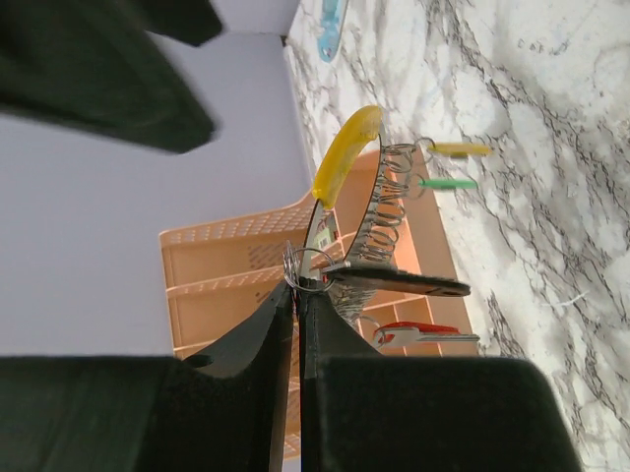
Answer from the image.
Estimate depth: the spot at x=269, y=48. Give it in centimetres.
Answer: It's about 78.1 centimetres away.
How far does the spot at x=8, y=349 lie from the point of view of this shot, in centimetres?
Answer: 51.0 centimetres or so.
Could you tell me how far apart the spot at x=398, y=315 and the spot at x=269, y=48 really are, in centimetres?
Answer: Somewhere around 63.5 centimetres.
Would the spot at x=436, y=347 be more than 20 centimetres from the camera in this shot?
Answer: Yes.
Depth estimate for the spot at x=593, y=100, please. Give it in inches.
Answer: The depth is 9.9 inches.
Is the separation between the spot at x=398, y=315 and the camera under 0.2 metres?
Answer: No.
